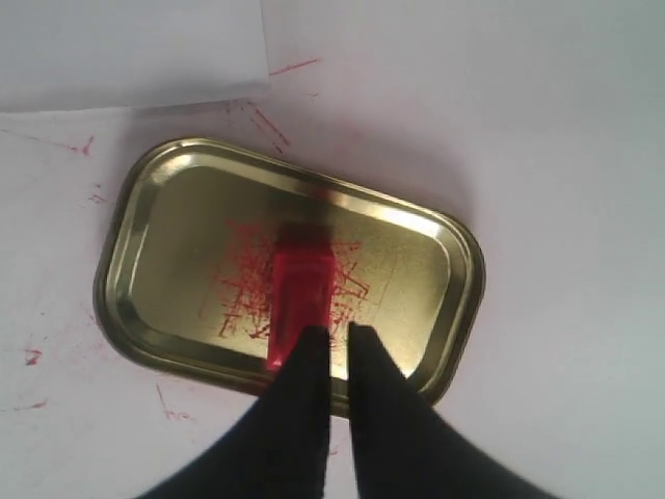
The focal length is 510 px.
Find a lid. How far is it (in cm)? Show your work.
Position in the image: (117, 261)
Opposite edges: (109, 229), (465, 343)
Apparent span = sqrt((465 - 109)^2 + (343 - 229)^2) = 374 px
Real span: about 13.6 cm
Distance from the camera = focal length * real span / apparent span = 510 * 13.6 / 374 = 18.5 cm
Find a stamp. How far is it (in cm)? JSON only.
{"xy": [302, 274], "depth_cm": 17.1}
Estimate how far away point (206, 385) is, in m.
0.19
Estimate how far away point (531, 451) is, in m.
0.21
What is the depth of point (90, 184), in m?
0.18
